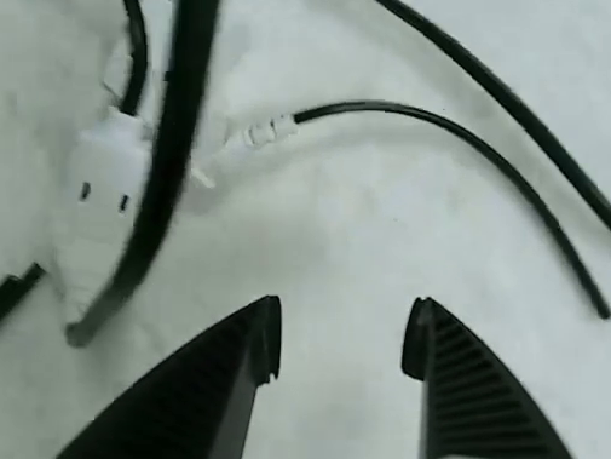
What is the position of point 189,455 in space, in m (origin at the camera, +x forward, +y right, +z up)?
(0.084, -0.018, -0.035)

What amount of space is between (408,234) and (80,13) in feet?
0.471

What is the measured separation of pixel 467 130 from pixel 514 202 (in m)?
0.029

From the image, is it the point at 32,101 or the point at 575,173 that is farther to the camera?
the point at 32,101

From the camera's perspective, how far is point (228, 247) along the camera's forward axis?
197mm

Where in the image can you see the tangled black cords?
[502, 162]

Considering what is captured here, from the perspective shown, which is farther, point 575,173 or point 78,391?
point 78,391

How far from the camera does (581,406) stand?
0.177 metres

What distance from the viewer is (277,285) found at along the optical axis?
195 millimetres

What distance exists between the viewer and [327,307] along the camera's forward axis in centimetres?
19.2

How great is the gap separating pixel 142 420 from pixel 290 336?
105 mm

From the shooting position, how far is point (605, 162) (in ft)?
0.576

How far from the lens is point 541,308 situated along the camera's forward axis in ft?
0.589

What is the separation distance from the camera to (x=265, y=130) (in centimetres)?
19.4

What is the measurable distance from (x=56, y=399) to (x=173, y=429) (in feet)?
0.478

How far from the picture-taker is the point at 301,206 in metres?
0.193

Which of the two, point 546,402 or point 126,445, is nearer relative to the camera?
point 126,445

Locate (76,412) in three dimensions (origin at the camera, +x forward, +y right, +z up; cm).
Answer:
(20.9, -8.7, -7.0)
